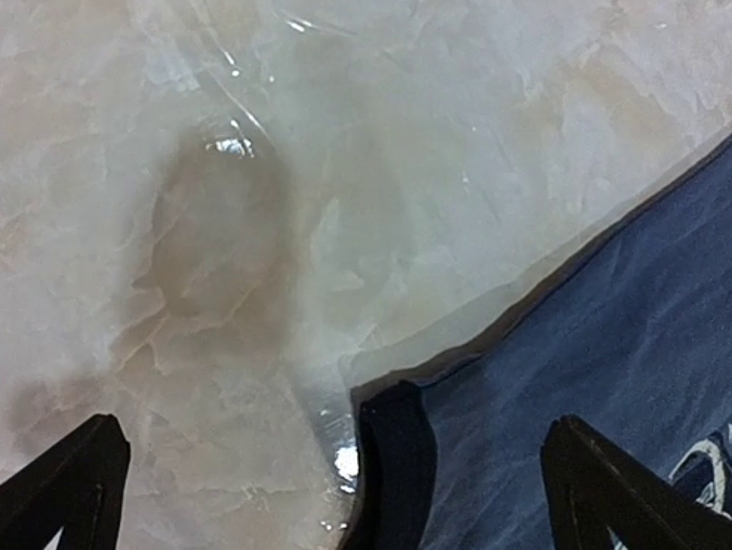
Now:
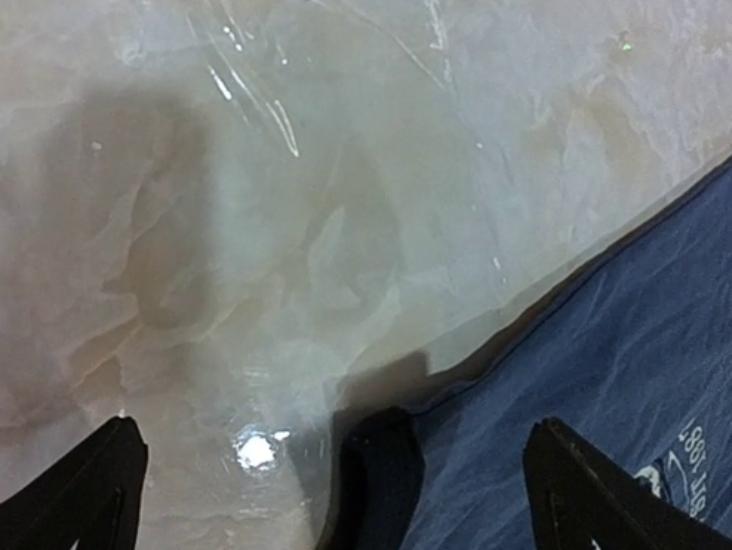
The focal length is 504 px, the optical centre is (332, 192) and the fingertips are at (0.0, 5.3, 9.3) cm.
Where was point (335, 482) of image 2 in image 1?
[360, 455]
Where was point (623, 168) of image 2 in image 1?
[632, 134]
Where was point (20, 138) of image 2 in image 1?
[56, 167]
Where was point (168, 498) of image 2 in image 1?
[203, 472]
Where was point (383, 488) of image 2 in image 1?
[397, 458]
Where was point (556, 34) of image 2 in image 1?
[539, 12]
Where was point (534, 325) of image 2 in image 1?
[542, 297]
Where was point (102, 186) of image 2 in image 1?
[126, 199]
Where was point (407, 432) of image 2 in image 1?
[415, 403]
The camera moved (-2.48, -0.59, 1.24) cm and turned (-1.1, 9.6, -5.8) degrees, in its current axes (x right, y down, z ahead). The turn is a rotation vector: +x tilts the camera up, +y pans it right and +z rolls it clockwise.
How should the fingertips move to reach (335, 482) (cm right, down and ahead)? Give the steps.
Match in image 1: (360, 455)
Lens distortion: large, but it has little effect on this depth
Without the rotation = (360, 455) rotated by (1.1, -9.6, 5.8) degrees = (249, 442)
Shift in x = 249 - 335 = -86 px
Pixels from centre = 249 - 332 = -83 px
Depth = (focal length · move right - pixels from centre · move ahead) / shift = (504 · (-2.48) - (-83) · 1.24) / (-86) = (-1249.92 - (-102.92)) / (-86) = -1147 / (-86) = 13.3 cm
Right of the camera ≈ 0.1 cm
Down from the camera ≈ 8.6 cm
Offset = (right, down, depth) - fingertips = (0.1, 8.6, 13.3) - (0.0, 5.3, 9.3) = (0.1, 3.3, 4.0) cm
Between the fingers? no
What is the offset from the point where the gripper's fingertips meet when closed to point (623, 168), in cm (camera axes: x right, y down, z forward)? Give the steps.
Match in image 1: (632, 134)
Lens distortion: large, but it has little effect on this depth
Without the rotation = (632, 134) rotated by (1.1, -9.6, 5.8) degrees = (532, 153)
Shift in x = 532 - 623 = -91 px
Pixels from centre = 532 - 332 = 200 px
Depth = (focal length · move right - pixels from centre · move ahead) / shift = (504 · (-2.48) - 200 · 1.24) / (-91) = (-1249.92 - 248) / (-91) = -1497.92 / (-91) = 16.5 cm
Right of the camera ≈ 10.7 cm
Down from the camera ≈ -0.9 cm
Offset = (right, down, depth) - fingertips = (10.7, -0.9, 16.5) - (0.0, 5.3, 9.3) = (10.7, -6.2, 7.2) cm
Between the fingers? no
